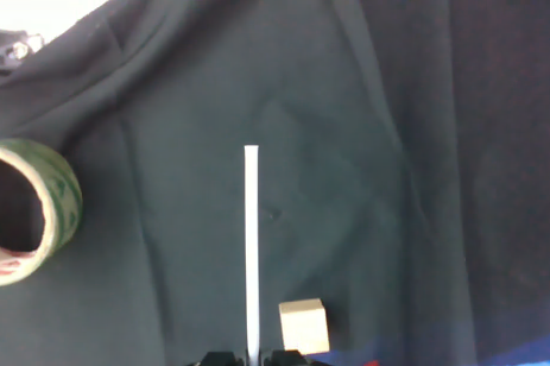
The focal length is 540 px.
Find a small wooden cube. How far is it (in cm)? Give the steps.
Location: (302, 314)
Endpoints: (281, 330), (325, 324)
Size in pixels = √((325 − 281)² + (330 − 324)²) = 44 px
Real size ≈ 3.0 cm
Depth = focal length × real size ÷ size in pixels = 540 × 3.0 ÷ 44 = 36.8 cm
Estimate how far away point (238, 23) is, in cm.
37.3
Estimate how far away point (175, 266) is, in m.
0.389
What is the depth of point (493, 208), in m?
0.385
